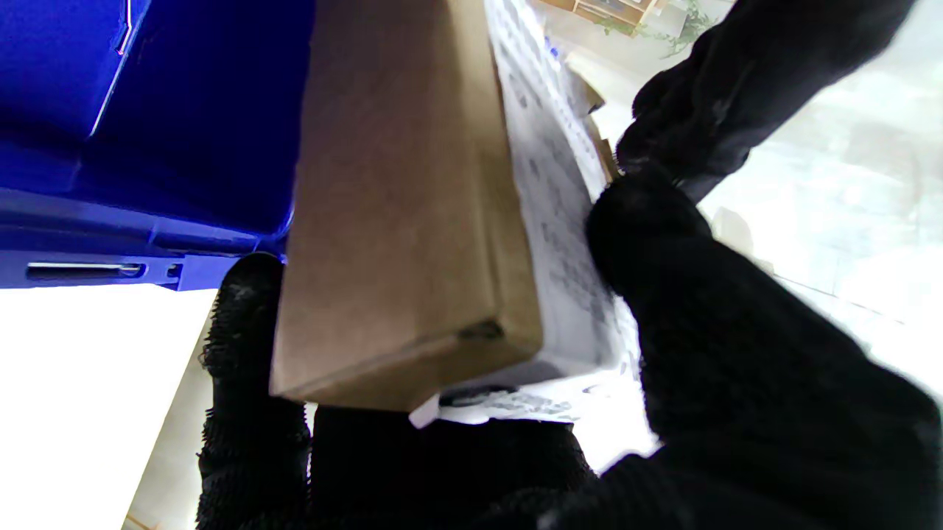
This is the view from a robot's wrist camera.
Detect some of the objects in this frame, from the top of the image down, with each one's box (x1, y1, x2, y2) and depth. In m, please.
blue plastic bin: [0, 0, 314, 290]; 0.240 m
green plant: [597, 0, 718, 59]; 0.705 m

